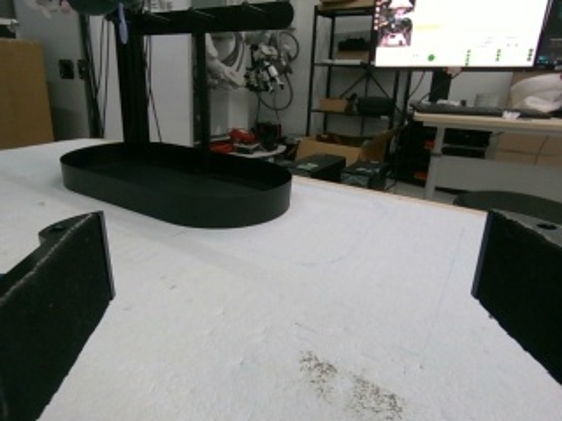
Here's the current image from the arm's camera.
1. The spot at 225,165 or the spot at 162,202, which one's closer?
the spot at 162,202
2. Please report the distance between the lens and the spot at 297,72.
3.36 m
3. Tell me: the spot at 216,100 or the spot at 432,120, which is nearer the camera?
the spot at 432,120
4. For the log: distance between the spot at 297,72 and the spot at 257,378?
3.43 m
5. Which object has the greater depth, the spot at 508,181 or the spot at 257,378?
the spot at 508,181
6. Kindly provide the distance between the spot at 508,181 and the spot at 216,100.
2.15 m
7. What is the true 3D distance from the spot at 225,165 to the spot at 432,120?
1.07 m
